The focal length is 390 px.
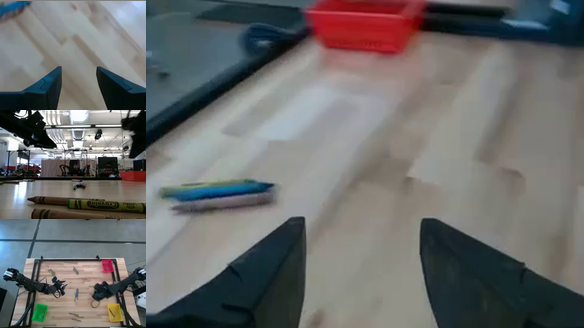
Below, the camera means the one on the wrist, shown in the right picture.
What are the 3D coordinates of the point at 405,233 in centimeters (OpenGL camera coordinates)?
(3.0, -5.3, -30.0)

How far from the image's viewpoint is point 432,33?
0.60m

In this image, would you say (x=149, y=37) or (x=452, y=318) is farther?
(x=149, y=37)

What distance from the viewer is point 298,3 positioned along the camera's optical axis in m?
3.38

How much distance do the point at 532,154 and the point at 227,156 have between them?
0.959ft

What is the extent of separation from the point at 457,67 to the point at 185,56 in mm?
2787

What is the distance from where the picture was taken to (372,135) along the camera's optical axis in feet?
1.32

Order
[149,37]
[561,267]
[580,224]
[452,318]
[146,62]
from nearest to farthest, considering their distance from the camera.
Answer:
[452,318] → [561,267] → [580,224] → [146,62] → [149,37]

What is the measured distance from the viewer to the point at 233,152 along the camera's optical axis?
0.39m

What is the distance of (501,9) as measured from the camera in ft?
1.96

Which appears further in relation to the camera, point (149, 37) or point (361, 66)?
point (149, 37)

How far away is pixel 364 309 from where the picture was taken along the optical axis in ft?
0.82

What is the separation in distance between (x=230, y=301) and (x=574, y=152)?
0.37 meters

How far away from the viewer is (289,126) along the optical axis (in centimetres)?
42.4

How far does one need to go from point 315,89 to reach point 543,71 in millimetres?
275

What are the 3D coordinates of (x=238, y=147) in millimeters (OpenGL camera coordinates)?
(-133, 18, -400)

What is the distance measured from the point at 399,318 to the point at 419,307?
16 mm

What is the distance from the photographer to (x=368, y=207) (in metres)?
0.32

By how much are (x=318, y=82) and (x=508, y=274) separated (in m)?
0.45

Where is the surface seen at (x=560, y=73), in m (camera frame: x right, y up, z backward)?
(0.229, 0.108, -0.481)

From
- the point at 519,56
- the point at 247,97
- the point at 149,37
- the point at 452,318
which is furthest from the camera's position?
the point at 149,37

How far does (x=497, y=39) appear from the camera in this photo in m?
0.57

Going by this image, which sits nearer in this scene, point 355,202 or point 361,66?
point 355,202
